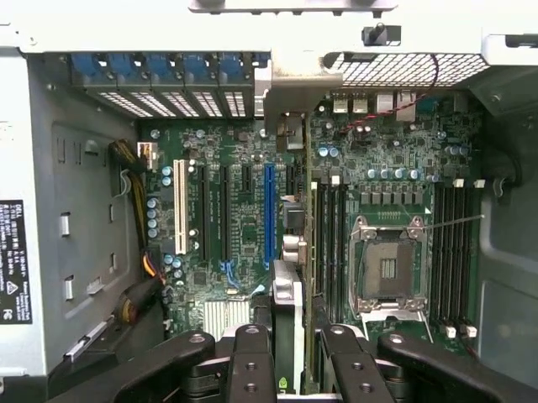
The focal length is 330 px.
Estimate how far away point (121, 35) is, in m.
0.154
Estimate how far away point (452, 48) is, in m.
0.160
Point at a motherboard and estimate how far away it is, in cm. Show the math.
Position in the image: (392, 176)
Edge pixels: (148, 230), (475, 223)
Apparent span = √((475 - 148)² + (230 - 223)²) = 327 px
Physical span ≈ 31.2 cm
Distance from the camera = focal length · physical span / apparent span = 330 · 31.2 / 327 = 31.5 cm
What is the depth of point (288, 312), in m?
0.126
